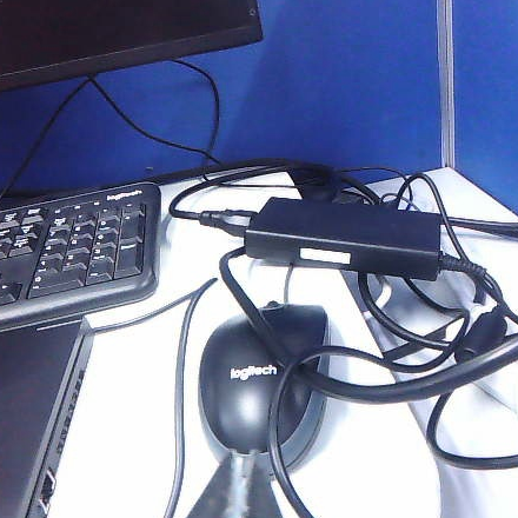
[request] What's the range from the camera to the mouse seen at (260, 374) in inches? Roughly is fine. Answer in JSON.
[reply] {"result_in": 9}
